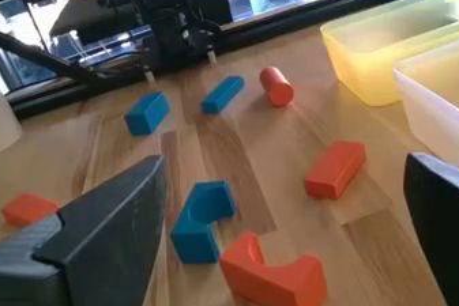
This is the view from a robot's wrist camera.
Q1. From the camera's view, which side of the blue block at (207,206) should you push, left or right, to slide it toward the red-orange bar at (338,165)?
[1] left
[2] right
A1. 1

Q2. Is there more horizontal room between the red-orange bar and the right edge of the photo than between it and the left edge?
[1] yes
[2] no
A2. 2

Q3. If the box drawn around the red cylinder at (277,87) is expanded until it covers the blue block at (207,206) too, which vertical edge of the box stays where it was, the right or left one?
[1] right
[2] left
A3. 1

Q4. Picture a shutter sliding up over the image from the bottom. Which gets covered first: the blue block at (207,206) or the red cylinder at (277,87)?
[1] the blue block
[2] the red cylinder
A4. 1

